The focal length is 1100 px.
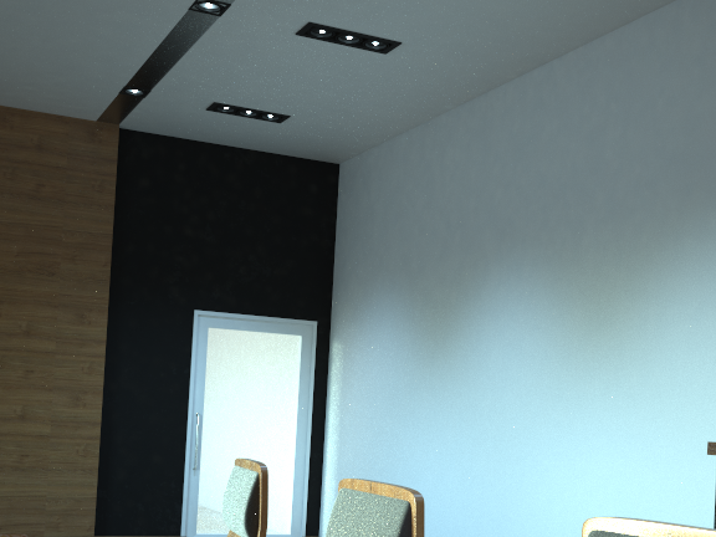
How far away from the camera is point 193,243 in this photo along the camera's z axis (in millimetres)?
10240

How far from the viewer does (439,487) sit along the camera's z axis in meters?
8.29

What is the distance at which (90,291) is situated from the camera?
9.73 metres

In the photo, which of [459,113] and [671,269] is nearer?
[671,269]

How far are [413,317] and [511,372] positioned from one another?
166cm

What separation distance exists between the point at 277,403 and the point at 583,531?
885cm

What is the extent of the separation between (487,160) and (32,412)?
4.40m

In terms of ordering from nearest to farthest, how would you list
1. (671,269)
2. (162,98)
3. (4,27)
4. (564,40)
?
1. (671,269)
2. (564,40)
3. (4,27)
4. (162,98)

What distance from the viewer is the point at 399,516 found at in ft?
6.80

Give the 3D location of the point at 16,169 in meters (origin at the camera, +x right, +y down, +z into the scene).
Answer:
(-2.87, -0.82, 9.60)

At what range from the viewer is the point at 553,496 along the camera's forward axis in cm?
686

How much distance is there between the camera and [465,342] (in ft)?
26.8

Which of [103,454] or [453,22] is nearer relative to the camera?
[453,22]

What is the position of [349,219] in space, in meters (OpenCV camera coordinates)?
(-0.07, -0.45, 10.52)

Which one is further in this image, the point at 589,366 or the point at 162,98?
the point at 162,98

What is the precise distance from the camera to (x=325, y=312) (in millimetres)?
10682

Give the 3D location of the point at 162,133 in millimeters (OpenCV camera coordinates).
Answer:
(-1749, -1193, 10188)

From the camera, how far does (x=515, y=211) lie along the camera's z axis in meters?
7.72

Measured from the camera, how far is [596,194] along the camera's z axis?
6.85m

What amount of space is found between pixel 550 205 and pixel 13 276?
4.73 metres

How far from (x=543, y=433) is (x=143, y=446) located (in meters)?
4.23

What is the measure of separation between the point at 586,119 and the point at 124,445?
16.8ft

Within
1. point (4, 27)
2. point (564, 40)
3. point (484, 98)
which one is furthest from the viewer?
point (484, 98)
